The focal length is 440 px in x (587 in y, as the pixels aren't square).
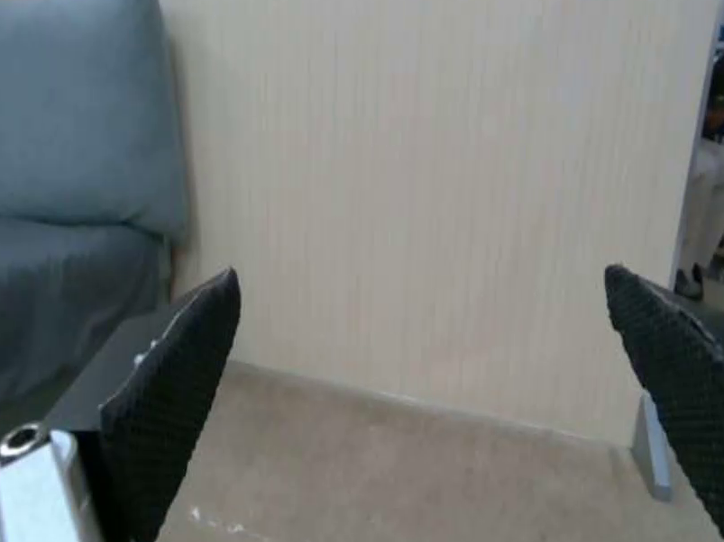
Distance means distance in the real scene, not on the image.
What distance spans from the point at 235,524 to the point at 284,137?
0.626 meters

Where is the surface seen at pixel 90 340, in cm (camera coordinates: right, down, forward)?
(-57.0, 11.1, 95.1)

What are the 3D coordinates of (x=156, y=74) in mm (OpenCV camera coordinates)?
(-475, -343, 1047)

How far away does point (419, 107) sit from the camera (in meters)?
0.919

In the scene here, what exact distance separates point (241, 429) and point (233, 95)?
58.0cm

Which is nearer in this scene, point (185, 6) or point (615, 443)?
point (615, 443)

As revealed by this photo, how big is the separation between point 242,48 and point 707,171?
170.5 centimetres

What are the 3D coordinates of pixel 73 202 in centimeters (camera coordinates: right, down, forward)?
(-67.8, -12.2, 107.0)

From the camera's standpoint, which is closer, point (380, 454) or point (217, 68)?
point (380, 454)

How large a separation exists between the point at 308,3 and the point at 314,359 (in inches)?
24.56

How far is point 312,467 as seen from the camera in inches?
34.11

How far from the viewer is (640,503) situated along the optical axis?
780 mm

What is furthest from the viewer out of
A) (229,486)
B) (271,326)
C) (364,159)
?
(271,326)

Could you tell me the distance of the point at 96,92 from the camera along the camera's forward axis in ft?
3.404

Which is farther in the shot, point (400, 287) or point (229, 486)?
point (400, 287)

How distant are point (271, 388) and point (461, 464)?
0.490m

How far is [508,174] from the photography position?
34.83 inches

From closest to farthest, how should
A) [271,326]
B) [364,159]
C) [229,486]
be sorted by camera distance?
[229,486] < [364,159] < [271,326]

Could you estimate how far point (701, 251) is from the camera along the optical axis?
5.442 feet

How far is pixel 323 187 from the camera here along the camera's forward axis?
1.023 meters

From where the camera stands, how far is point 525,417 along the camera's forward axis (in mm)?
964

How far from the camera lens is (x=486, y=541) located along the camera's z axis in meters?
0.716

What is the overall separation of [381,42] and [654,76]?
52.6 centimetres
